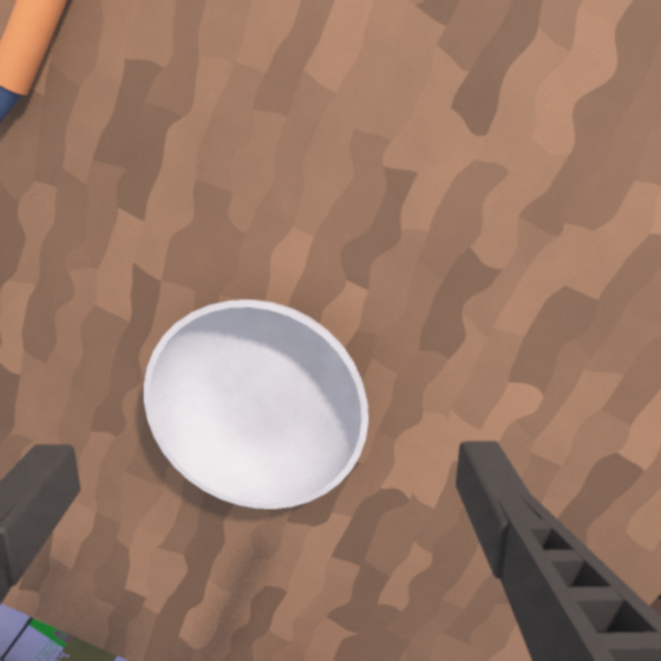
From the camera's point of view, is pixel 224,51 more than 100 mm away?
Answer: Yes.
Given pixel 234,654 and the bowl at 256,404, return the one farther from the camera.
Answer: Pixel 234,654.
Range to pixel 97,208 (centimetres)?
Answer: 26.2 cm.
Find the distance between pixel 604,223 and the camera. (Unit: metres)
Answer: 0.232 m.
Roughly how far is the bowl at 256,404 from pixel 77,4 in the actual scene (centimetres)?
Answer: 19.8 cm.
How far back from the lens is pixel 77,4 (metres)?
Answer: 0.234 m.
